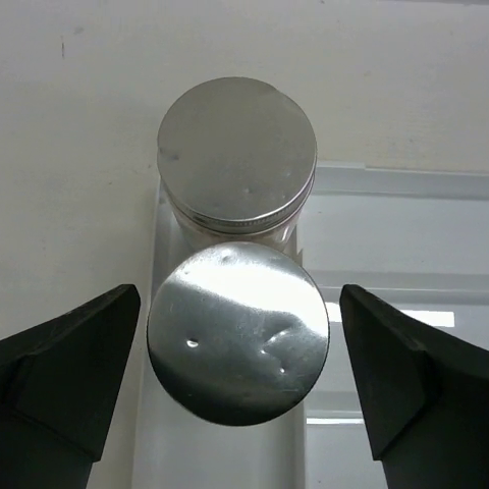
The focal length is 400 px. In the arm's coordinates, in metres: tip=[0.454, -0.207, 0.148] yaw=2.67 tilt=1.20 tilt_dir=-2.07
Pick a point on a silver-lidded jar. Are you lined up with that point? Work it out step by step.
Silver-lidded jar: pixel (238, 336)
Spot straight below the gripper: (237, 294)
Offset right in the image ≈ 0.000 m
Offset up in the image ≈ -0.018 m
Image right, in the arm's axes = (cos(yaw), sin(yaw)) = (cos(2.67), sin(2.67)) = (-0.891, 0.454)
Image up, in the arm's axes = (-sin(yaw), cos(yaw)) = (-0.454, -0.891)
Move = offset right × image right + offset up × image up = 0.000 × (-0.891, 0.454) + (-0.018) × (-0.454, -0.891) = (0.008, 0.016) m
Target = tip + move = (0.454, -0.207) + (0.008, 0.016) = (0.462, -0.191) m
Length of the move = √(0.008² + 0.016²) = 0.018 m
Lined up (within 0.02 m)? 0.018 < 0.02, so yes
